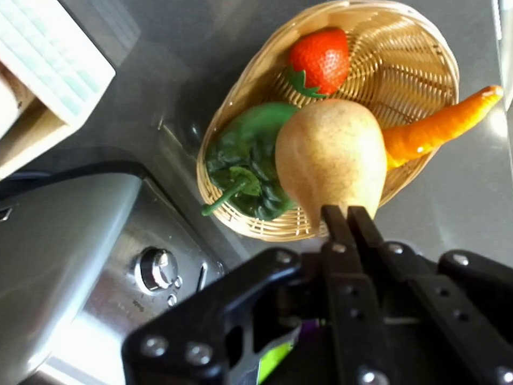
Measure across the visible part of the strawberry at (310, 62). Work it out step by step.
Physical span ≈ 4.3 cm
Opposite edges: (288, 62), (349, 62)
Span in pixels = 349 - 288 = 61 px
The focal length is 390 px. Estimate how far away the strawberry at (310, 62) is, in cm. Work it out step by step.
Depth = focal length * physical span / span in pixels = 390 * 4.3 / 61 = 27.5 cm
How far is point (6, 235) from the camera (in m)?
0.311
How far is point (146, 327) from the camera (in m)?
0.091
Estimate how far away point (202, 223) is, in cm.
44.3
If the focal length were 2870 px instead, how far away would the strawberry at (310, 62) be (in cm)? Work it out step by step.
Depth = focal length * physical span / span in pixels = 2870 * 4.3 / 61 = 202.3 cm
